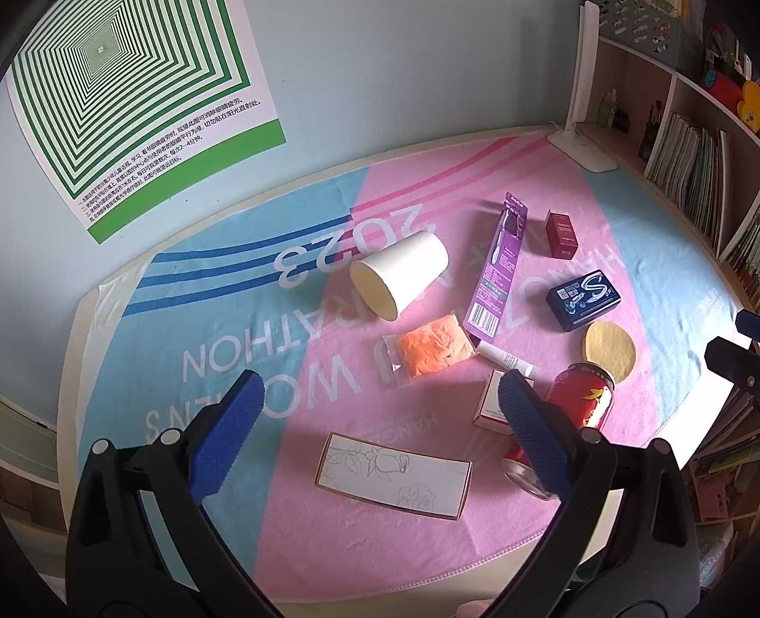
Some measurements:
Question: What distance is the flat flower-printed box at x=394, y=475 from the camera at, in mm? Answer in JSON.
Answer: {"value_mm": 185}

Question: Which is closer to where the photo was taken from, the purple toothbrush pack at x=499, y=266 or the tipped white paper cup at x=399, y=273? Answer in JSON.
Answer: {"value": "tipped white paper cup"}

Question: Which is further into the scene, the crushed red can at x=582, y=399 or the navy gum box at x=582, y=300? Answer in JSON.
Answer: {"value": "navy gum box"}

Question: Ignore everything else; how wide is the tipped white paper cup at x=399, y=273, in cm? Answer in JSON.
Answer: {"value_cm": 5.8}

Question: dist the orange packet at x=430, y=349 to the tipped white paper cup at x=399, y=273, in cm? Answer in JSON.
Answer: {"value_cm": 7.7}

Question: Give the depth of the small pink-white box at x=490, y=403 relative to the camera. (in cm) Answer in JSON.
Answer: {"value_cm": 21.3}

